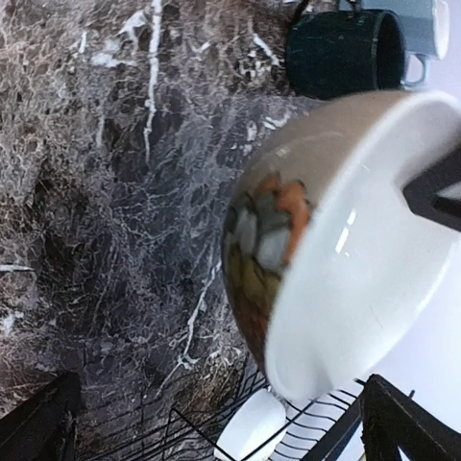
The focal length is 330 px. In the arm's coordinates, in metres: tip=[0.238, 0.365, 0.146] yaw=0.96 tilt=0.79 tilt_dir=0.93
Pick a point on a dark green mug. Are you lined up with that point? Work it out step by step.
Dark green mug: at (341, 53)
Spot straight below the gripper: (60, 249)
Error right in the picture ≈ 0.198 m
Error up in the picture ≈ 0.112 m
Picture right, in the arm's axes = (cos(yaw), sin(yaw)) = (cos(0.96), sin(0.96)) = (0.574, 0.819)
Picture up, in the arm's axes = (-sin(yaw), cos(yaw)) = (-0.819, 0.574)
Move = error right × picture right + error up × picture up = 0.198 × (0.574, 0.819) + 0.112 × (-0.819, 0.574) = (0.022, 0.226) m
New position = tip + move = (0.238, 0.365) + (0.022, 0.226) = (0.260, 0.591) m
Distance to move = √(0.022² + 0.226²) = 0.227 m
Lined up (within 0.02 m)? 0.227 ≥ 0.02, so no
